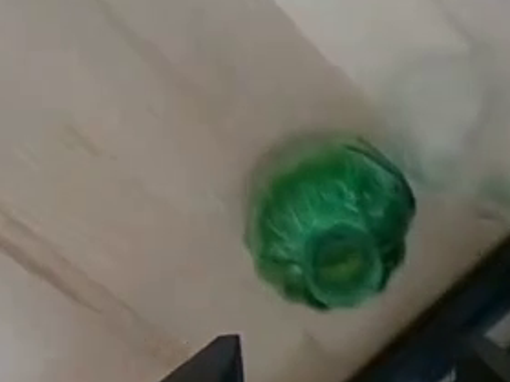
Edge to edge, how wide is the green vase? 54 mm wide.
